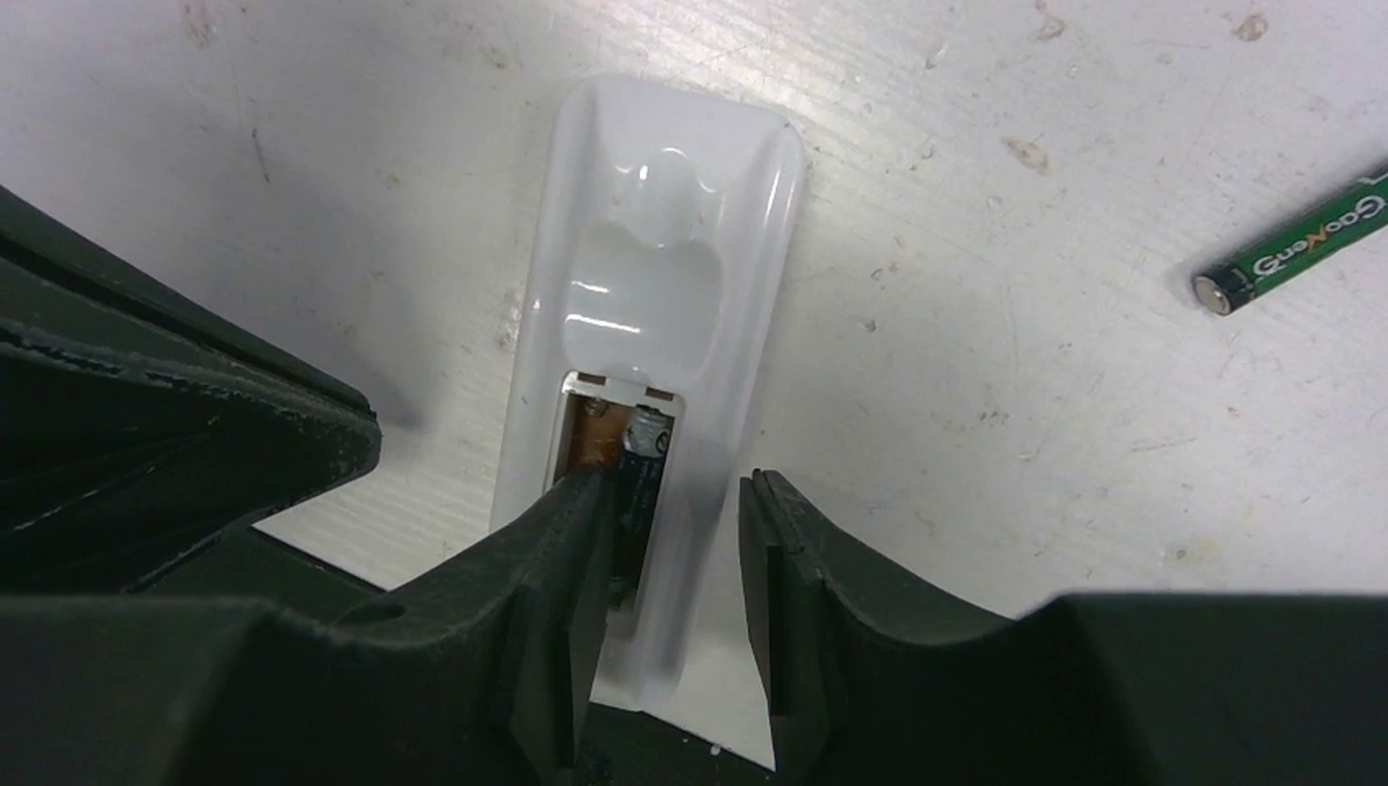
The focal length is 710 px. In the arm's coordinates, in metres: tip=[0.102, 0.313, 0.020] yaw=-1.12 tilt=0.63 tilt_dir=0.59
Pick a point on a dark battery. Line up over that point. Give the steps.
Dark battery: at (644, 451)
Spot straight below the gripper: (674, 479)
Offset right in the image: about -0.005 m
Offset up in the image: about 0.007 m
Image right, in the arm's axes = (cos(yaw), sin(yaw)) = (cos(-1.12), sin(-1.12)) = (0.436, -0.900)
Image up, in the arm's axes = (-sin(yaw), cos(yaw)) = (0.900, 0.436)
Move = offset right * image right + offset up * image up = -0.005 * (0.436, -0.900) + 0.007 * (0.900, 0.436) = (0.004, 0.008) m
Goal = tip + move = (0.102, 0.313) + (0.004, 0.008) = (0.106, 0.321) m
Distance to move = sqrt(0.004^2 + 0.008^2) = 0.009 m
Lined up before moving (within 0.02 m)? 0.009 < 0.02, so yes
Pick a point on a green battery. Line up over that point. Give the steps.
Green battery: at (1346, 220)
Spot straight below the gripper: (674, 479)
Offset right in the image: about 0.125 m
Offset up in the image: about 0.054 m
Image right, in the arm's axes = (cos(yaw), sin(yaw)) = (cos(-1.12), sin(-1.12)) = (0.436, -0.900)
Image up, in the arm's axes = (-sin(yaw), cos(yaw)) = (0.900, 0.436)
Move = offset right * image right + offset up * image up = 0.125 * (0.436, -0.900) + 0.054 * (0.900, 0.436) = (0.103, -0.089) m
Goal = tip + move = (0.102, 0.313) + (0.103, -0.089) = (0.205, 0.224) m
Distance to move = sqrt(0.103^2 + (-0.089)^2) = 0.136 m
Lined up before moving (within 0.02 m)? 0.136 >= 0.02, so no
